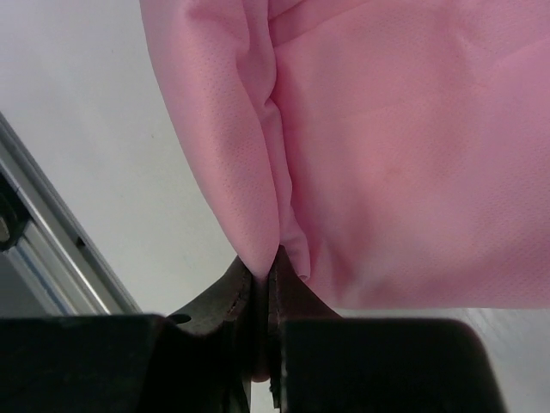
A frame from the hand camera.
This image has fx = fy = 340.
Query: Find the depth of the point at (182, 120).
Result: Roughly 12.0cm
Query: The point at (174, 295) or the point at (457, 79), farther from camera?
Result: The point at (174, 295)
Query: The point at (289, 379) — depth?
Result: Roughly 3.0cm
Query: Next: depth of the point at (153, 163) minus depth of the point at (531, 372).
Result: Roughly 6.4cm
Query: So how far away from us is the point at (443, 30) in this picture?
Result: Roughly 11.0cm
